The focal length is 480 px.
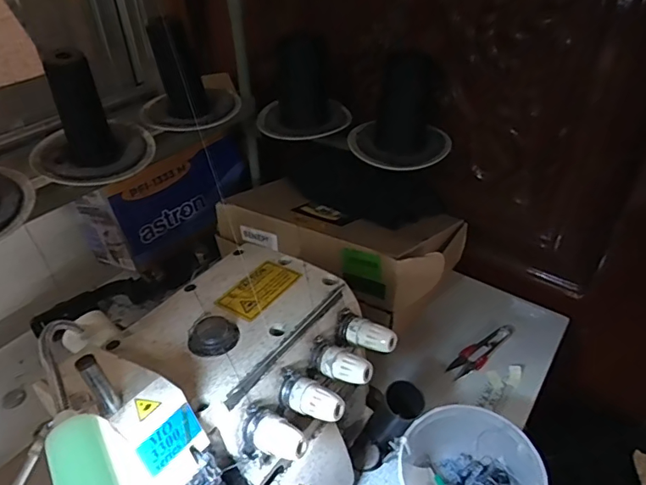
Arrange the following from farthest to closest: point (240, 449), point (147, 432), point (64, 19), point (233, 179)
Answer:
point (64, 19), point (233, 179), point (240, 449), point (147, 432)

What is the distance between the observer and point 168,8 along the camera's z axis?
730 millimetres

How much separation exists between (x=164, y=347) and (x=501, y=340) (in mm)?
398

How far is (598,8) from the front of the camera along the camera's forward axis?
457 millimetres

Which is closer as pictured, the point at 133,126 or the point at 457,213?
the point at 133,126

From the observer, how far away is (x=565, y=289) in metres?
0.600

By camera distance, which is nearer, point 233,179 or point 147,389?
point 147,389

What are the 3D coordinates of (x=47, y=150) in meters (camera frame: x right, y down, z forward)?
(-0.290, -0.097, 0.503)

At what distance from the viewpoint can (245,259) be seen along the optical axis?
0.415m

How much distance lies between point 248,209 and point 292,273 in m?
0.231

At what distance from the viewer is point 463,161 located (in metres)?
0.597

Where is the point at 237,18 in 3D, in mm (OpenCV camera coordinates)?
(-106, -278, 594)

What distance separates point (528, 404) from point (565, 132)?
293 millimetres

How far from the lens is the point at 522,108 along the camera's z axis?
0.523 meters

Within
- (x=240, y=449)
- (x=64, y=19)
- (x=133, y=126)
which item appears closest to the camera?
(x=240, y=449)

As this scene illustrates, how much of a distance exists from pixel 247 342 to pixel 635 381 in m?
0.871

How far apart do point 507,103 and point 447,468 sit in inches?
15.10

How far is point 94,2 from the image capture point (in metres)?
0.705

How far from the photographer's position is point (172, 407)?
0.267 meters

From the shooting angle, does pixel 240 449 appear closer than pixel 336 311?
Yes

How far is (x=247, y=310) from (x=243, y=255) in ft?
0.253

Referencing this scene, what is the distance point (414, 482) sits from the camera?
0.433m

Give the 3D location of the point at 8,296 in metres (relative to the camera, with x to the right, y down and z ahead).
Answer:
(-0.440, 0.075, 0.669)
